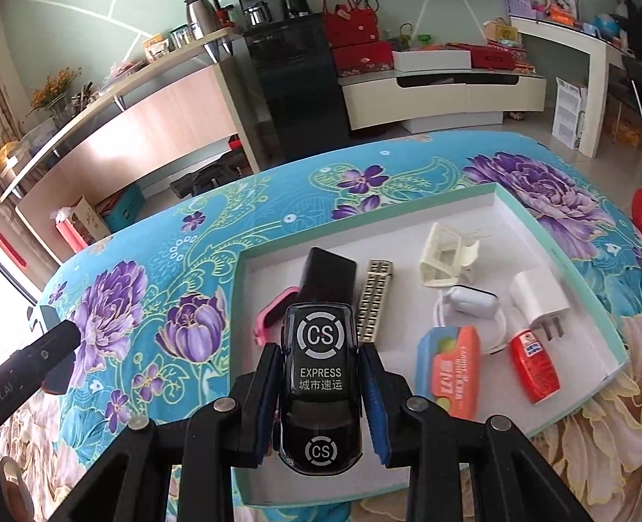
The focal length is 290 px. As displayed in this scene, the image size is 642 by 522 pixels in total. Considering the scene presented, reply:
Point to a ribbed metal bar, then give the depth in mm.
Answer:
(374, 300), 218 mm

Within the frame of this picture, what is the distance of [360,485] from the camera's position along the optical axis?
0.458 ft

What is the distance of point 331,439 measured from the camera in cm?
8.3

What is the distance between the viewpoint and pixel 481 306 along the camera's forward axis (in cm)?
17.7

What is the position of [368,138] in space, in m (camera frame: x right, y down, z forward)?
(0.245, -0.628, 1.360)

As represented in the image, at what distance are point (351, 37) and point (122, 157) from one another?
134.4 cm

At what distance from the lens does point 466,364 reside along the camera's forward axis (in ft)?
0.479

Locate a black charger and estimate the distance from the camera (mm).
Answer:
[327,274], 212 mm

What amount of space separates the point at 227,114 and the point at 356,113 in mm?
622

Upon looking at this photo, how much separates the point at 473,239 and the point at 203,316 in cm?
28.5

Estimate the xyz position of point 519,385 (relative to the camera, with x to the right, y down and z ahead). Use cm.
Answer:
(14.3, 8.6, 15.3)

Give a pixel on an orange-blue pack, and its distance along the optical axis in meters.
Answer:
[448, 372], 0.149 meters

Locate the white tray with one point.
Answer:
(565, 265)

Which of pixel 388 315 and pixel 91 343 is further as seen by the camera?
pixel 91 343

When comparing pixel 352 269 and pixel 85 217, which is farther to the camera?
pixel 85 217

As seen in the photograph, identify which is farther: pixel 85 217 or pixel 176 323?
pixel 85 217

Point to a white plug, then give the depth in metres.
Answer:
(539, 300), 0.165 metres

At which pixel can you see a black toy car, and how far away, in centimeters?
(321, 377), 9.4 centimeters

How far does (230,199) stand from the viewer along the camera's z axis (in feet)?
1.304

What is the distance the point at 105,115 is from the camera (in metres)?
1.158

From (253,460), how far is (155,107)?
5.036 ft

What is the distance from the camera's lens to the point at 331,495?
0.455 ft

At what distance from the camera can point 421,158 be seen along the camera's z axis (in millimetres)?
363
